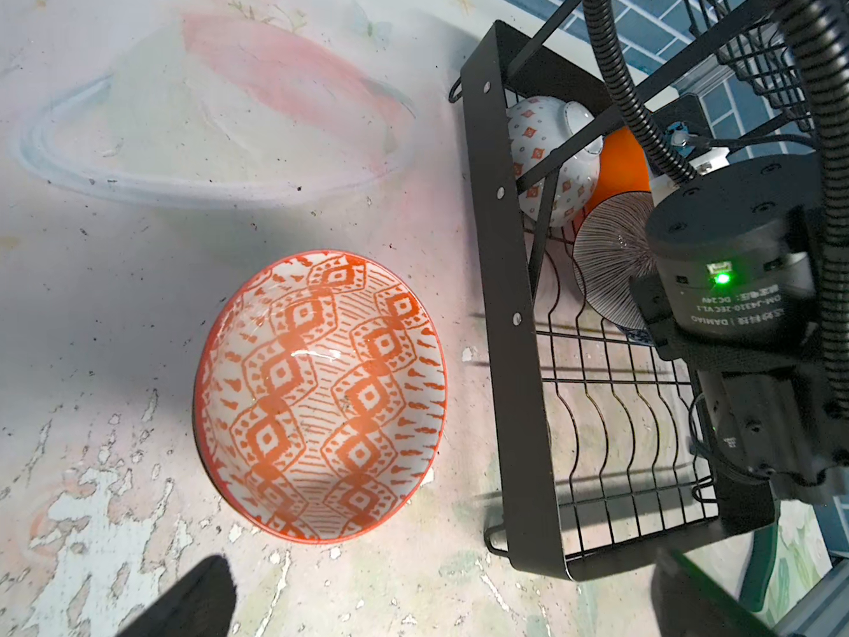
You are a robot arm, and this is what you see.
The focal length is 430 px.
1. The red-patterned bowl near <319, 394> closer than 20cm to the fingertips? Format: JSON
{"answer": true}
